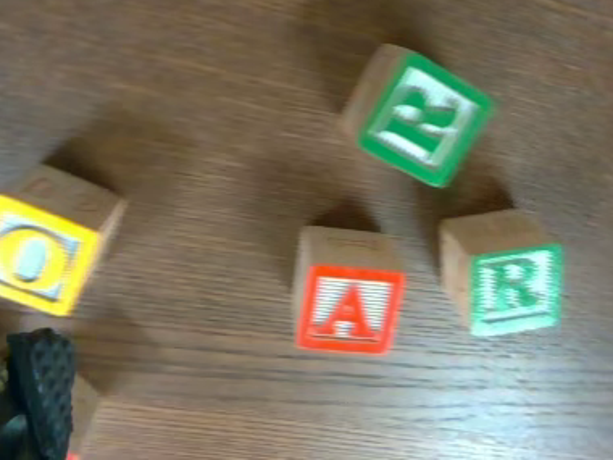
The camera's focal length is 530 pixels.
> A caption banner slides in from one edge of the photo. From which edge, top or bottom, must it come to cover the cube at pixel [499, 252] before the block at pixel [417, 113]?
bottom
> If this photo were rotated 180 degrees, which side would the block at pixel [417, 113] be on, right or left?
left
> With a gradient filter shading the upper part of the frame, which of the cube at pixel [499, 252] or the block at pixel [417, 113] receives heavier shading?
the block
